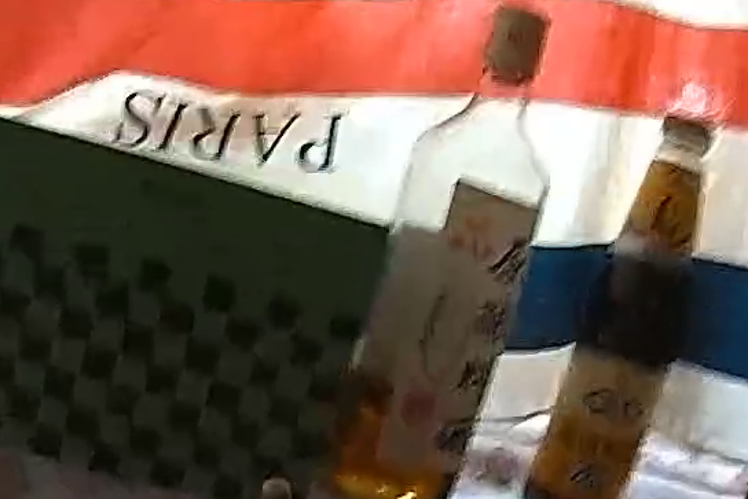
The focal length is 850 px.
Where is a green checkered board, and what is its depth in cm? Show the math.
Location: (160, 327)
Edge pixels: (99, 472), (185, 169)
Apparent span = sqrt((185 - 99)^2 + (472 - 169)^2) = 315 px
Physical span ≈ 12.9 cm
Distance = focal length * physical span / apparent span = 850 * 12.9 / 315 = 34.8 cm
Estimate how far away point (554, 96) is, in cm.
42.5
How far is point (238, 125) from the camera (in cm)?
45.2
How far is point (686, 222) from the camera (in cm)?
42.7
